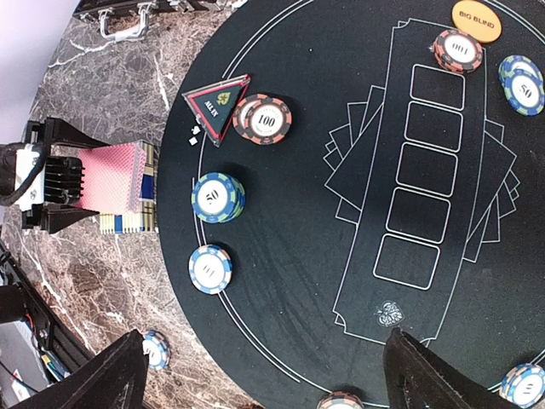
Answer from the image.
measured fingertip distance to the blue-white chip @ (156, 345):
21.4 centimeters
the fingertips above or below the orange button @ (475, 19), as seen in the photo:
below
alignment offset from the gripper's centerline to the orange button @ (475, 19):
18.9 centimeters right; 16.2 centimeters up
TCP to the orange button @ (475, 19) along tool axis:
17.1 centimeters
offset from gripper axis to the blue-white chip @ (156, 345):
10.9 centimeters left; 15.0 centimeters down
